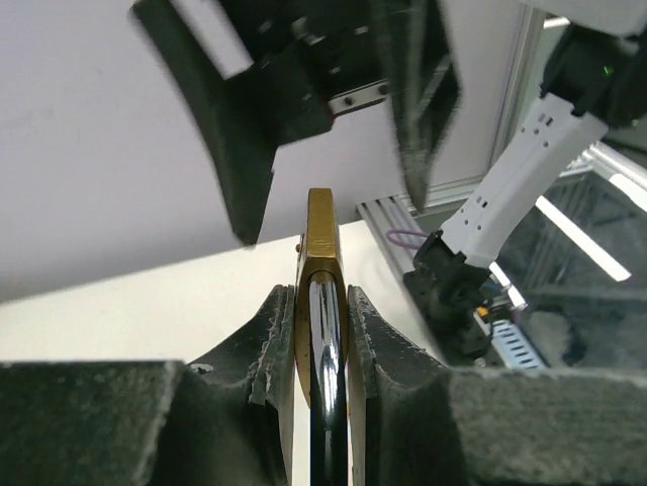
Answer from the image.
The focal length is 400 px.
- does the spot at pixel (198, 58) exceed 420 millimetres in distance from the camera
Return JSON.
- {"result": false}
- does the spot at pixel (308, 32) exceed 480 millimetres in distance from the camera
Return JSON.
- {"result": false}
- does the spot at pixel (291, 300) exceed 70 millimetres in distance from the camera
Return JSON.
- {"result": true}
